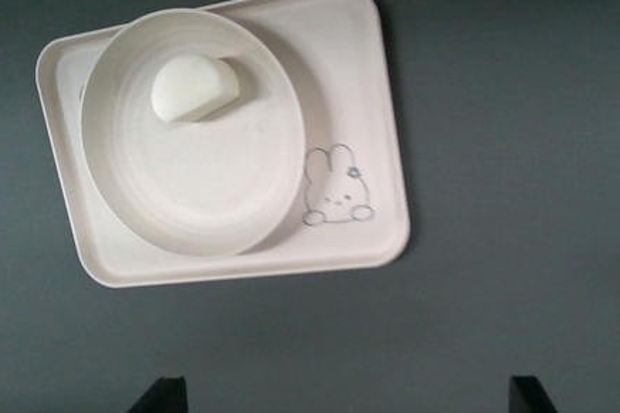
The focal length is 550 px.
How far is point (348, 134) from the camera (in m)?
0.425
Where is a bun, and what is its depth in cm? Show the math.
Position in the image: (193, 90)
Edge pixels: (152, 89), (239, 85)
Span in the image = √((239 - 152)² + (89 - 85)²) = 87 px
Actual span ≈ 6.1 cm
Distance from the camera = focal length · actual span / span in the image = 550 · 6.1 / 87 = 38.6 cm
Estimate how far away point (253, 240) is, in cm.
43.3
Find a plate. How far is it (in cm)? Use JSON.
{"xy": [223, 178], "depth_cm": 44.6}
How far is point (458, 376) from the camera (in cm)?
44.9
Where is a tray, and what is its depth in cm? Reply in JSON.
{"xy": [363, 131], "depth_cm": 42.2}
